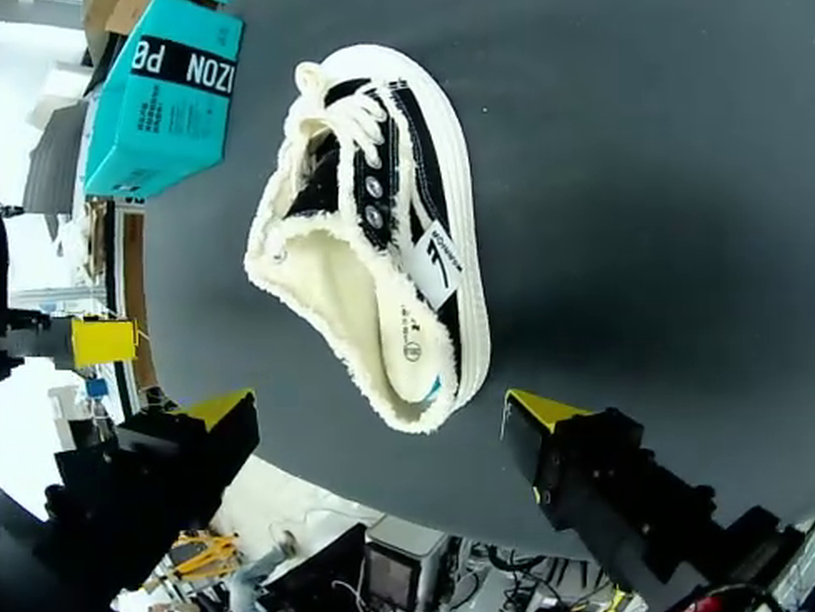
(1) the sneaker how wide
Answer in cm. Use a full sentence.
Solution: The sneaker has a width of 13.6cm.
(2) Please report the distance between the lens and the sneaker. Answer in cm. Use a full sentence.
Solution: Along the camera's viewing axis, the sneaker is 14.8cm out.
